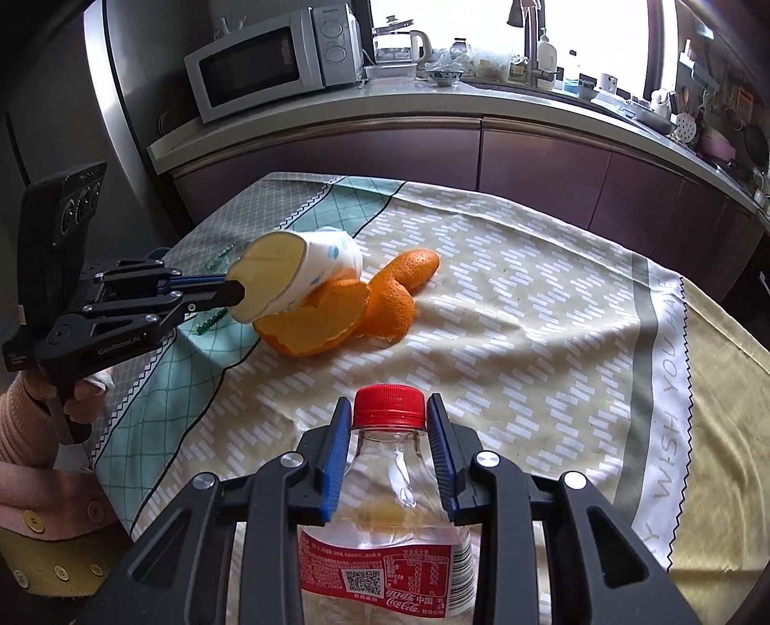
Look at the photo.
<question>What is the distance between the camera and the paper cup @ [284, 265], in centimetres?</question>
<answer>Estimated at 15.7 centimetres.</answer>
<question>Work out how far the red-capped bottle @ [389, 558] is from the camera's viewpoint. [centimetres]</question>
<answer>About 7.2 centimetres.</answer>
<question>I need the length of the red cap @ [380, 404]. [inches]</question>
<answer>1.1 inches.</answer>
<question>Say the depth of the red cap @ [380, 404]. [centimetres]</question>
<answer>Close to 11.1 centimetres.</answer>
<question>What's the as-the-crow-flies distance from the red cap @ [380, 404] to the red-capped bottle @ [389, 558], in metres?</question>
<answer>About 0.058 metres.</answer>
